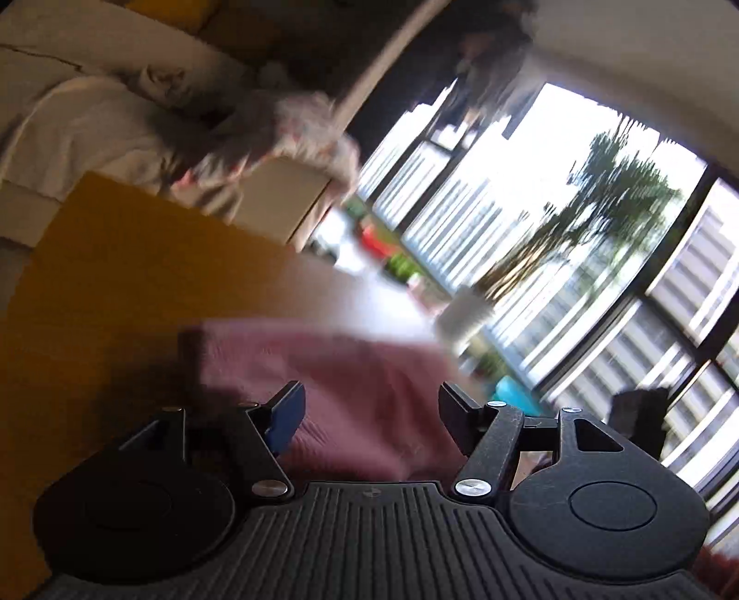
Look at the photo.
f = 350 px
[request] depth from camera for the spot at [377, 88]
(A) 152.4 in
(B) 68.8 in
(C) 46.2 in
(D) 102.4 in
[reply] (C)
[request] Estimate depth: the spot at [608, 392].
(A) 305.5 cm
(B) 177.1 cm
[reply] (B)
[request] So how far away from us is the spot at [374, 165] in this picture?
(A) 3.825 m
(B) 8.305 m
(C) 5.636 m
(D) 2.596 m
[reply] (A)
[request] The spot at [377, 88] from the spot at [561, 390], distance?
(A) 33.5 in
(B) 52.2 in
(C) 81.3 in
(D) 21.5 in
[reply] (C)
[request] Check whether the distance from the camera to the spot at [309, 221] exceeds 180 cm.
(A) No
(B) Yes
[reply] (A)
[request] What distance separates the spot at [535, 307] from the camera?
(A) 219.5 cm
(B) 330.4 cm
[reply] (A)
